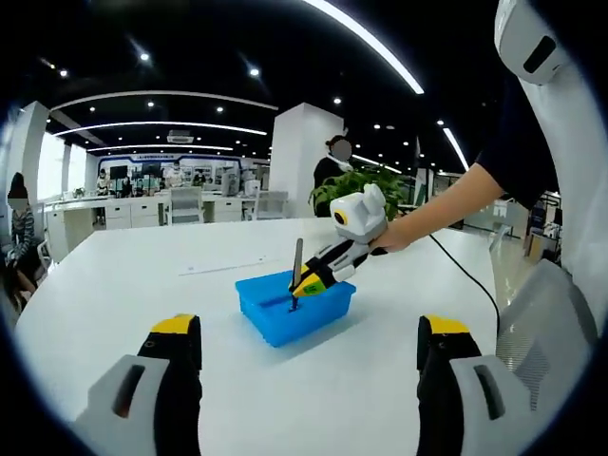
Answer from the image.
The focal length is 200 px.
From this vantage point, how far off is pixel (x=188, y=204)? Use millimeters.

2164 mm

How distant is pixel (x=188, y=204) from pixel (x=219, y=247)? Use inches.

78.4 in

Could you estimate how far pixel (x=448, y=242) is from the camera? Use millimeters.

956 mm

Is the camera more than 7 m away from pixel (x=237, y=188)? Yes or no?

no

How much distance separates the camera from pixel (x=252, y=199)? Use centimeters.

277.1 cm

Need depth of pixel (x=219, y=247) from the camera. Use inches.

24.1 in

